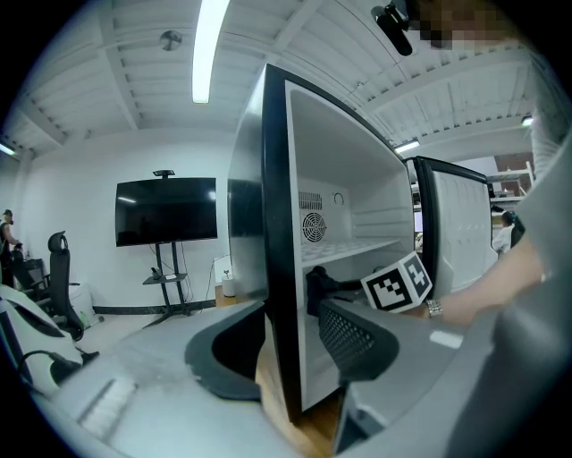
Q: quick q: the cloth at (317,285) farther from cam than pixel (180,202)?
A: Nope.
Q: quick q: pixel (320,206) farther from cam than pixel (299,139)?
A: Yep.
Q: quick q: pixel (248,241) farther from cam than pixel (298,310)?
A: Yep.
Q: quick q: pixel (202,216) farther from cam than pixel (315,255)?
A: Yep.
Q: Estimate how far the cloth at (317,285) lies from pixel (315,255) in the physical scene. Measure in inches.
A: 4.6 inches.
